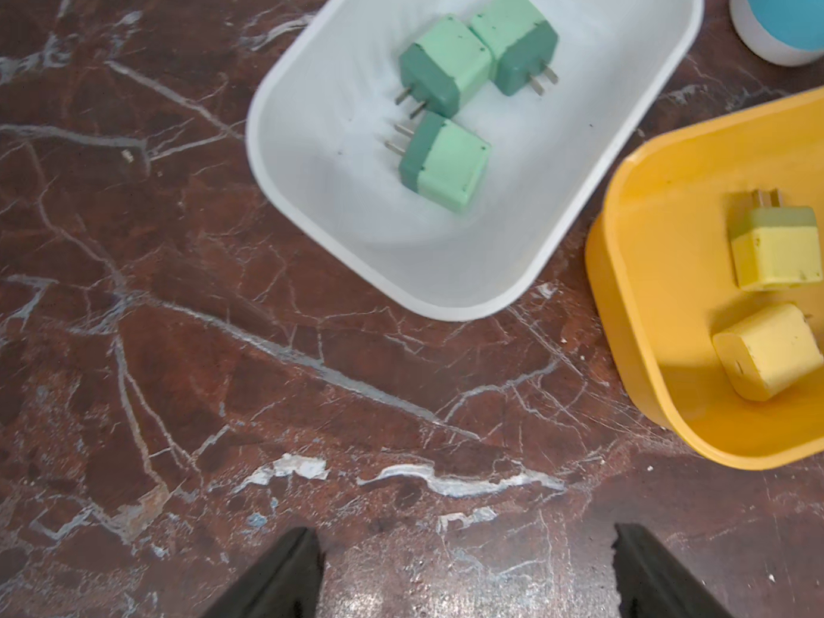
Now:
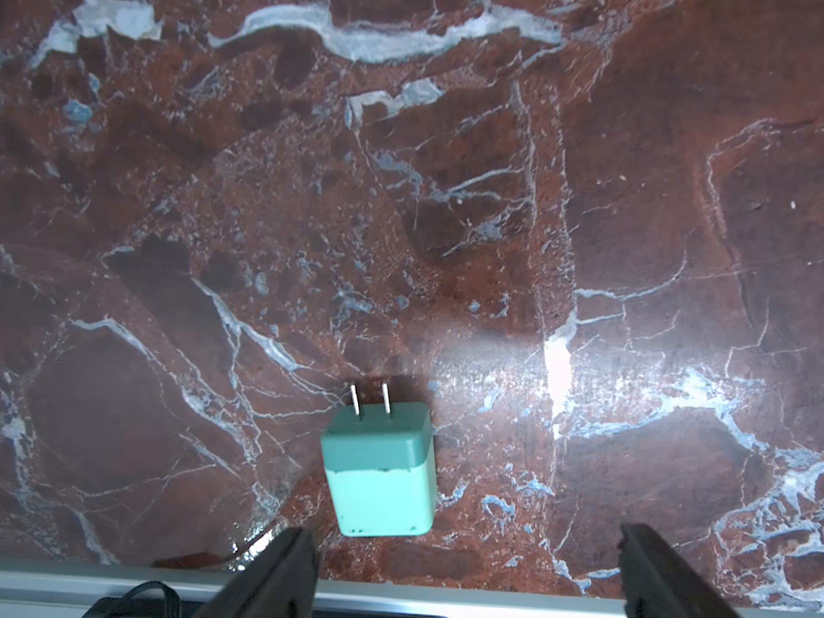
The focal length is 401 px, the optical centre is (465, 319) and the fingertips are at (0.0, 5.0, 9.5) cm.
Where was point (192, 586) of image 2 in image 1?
out of view
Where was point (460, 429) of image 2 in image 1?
out of view
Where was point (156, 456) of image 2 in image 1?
out of view
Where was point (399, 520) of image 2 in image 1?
out of view
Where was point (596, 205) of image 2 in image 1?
[591, 583]
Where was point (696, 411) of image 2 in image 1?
out of view
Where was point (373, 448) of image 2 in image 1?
out of view
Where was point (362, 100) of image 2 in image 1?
[448, 517]
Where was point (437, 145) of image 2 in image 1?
[493, 545]
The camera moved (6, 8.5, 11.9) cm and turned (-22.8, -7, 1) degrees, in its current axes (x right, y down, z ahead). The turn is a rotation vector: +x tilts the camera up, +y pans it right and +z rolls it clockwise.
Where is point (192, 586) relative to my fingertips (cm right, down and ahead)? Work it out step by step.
Same point in image 1: out of view, so can't triangulate
Estimated depth ≈ 21.2 cm
Right of the camera ≈ -14.5 cm
Down from the camera ≈ 13.2 cm
Offset = (right, down, depth) − fingertips = (-14.5, 13.2, 21.2) − (0.0, 5.0, 9.5) = (-14.5, 8.2, 11.7) cm
If I closed now, would that point be between the fingertips? no
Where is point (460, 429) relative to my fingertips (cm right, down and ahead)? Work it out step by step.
Same point in image 1: out of view, so can't triangulate
Estimated depth ≈ 17.9 cm
Right of the camera ≈ -0.2 cm
Down from the camera ≈ 4.6 cm
Offset = (right, down, depth) − fingertips = (-0.2, 4.6, 17.9) − (0.0, 5.0, 9.5) = (-0.2, -0.4, 8.4) cm
If I closed now, would that point be between the fingertips? no
